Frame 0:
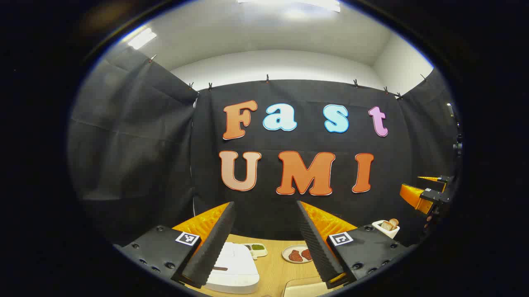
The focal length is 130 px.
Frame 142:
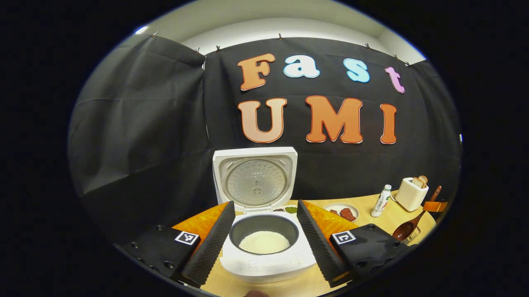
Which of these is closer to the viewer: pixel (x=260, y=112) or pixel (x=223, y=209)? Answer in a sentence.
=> In the comparison between pixel (x=260, y=112) and pixel (x=223, y=209), the closer to the camera is pixel (x=223, y=209).
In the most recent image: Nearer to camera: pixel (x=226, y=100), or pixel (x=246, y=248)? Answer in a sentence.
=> In the depth comparison of pixel (x=226, y=100) and pixel (x=246, y=248), the closer one is pixel (x=246, y=248).
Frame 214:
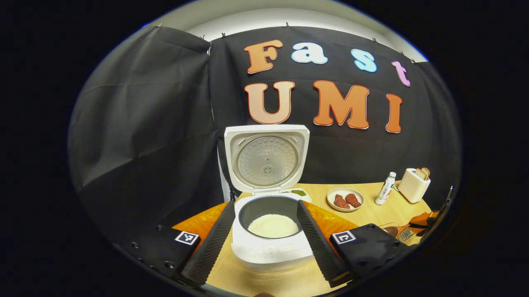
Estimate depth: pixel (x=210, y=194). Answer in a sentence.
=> Pixel (x=210, y=194) sits 920 millimetres from the camera.
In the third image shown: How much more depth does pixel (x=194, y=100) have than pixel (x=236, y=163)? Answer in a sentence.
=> The additional distance from the camera to pixel (x=194, y=100), beyond pixel (x=236, y=163), is 353 millimetres.
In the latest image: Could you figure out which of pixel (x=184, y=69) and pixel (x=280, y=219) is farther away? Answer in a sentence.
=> Between pixel (x=184, y=69) and pixel (x=280, y=219), the one lying at greater depth is pixel (x=184, y=69).
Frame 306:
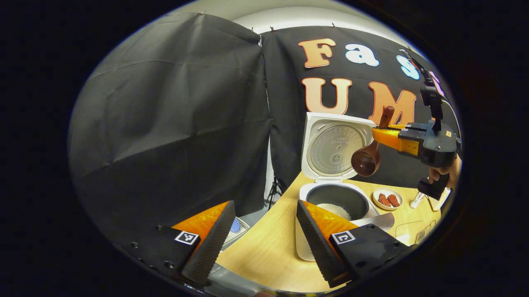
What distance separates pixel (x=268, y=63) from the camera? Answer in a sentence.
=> The range from the camera to pixel (x=268, y=63) is 849 millimetres.
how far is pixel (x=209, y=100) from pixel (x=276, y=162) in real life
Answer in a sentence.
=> The straight-line distance between pixel (x=276, y=162) and pixel (x=209, y=100) is 807 millimetres.
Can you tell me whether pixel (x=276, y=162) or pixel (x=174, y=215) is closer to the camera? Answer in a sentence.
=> Of pixel (x=174, y=215) and pixel (x=276, y=162), the one nearer the lens is pixel (x=174, y=215).
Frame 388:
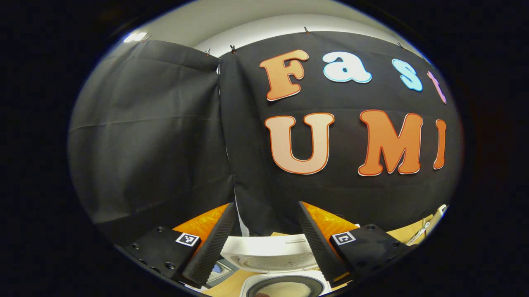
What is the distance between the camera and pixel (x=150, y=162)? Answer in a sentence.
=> Pixel (x=150, y=162) appears at a camera distance of 364 millimetres.
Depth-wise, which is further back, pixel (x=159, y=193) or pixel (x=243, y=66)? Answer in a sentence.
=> Comparing pixel (x=159, y=193) with pixel (x=243, y=66), the object at greater depth is pixel (x=243, y=66).
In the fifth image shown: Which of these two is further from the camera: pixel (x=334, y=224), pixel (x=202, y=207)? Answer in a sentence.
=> Out of pixel (x=334, y=224) and pixel (x=202, y=207), the one further from the camera is pixel (x=202, y=207).
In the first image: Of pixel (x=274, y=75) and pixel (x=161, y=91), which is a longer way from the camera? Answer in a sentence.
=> Comparing how far pixel (x=274, y=75) and pixel (x=161, y=91) are from the camera, the farther is pixel (x=274, y=75).
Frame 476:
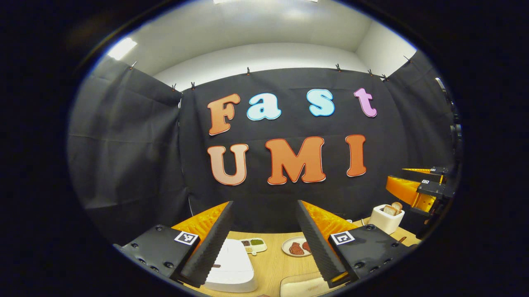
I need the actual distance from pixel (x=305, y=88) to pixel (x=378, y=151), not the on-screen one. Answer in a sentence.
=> The distance separating pixel (x=305, y=88) and pixel (x=378, y=151) is roughly 661 millimetres.
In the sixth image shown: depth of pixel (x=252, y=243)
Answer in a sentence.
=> Looking through the camera, pixel (x=252, y=243) is about 575 millimetres away.
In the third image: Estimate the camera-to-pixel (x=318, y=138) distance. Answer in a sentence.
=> The camera is separated from pixel (x=318, y=138) by 728 millimetres.
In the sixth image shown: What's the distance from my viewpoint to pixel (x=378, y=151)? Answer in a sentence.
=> Pixel (x=378, y=151) sits 579 millimetres from the camera.
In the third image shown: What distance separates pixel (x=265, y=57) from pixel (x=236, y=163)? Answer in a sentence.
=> Measured in 3D, the distance from pixel (x=265, y=57) to pixel (x=236, y=163) is 842 millimetres.
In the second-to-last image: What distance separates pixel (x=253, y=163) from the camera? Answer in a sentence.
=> The camera is separated from pixel (x=253, y=163) by 780 millimetres.
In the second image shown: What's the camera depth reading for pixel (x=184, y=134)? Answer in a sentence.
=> The range from the camera to pixel (x=184, y=134) is 719 millimetres.
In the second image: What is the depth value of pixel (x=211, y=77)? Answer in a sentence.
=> Pixel (x=211, y=77) has a depth from the camera of 871 millimetres.
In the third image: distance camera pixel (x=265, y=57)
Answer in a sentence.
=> The depth of pixel (x=265, y=57) is 688 millimetres.
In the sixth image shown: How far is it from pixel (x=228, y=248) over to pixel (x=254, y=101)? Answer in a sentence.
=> Pixel (x=228, y=248) and pixel (x=254, y=101) are 970 millimetres apart.
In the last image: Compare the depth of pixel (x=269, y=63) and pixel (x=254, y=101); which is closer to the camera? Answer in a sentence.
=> Of pixel (x=269, y=63) and pixel (x=254, y=101), the camera is closer to pixel (x=254, y=101).
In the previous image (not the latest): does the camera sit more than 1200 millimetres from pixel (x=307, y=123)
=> no
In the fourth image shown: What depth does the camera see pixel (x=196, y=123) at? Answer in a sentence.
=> The estimated depth of pixel (x=196, y=123) from the camera is 477 millimetres.
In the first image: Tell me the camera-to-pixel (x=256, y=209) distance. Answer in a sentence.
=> In camera coordinates, pixel (x=256, y=209) has a depth of 818 millimetres.
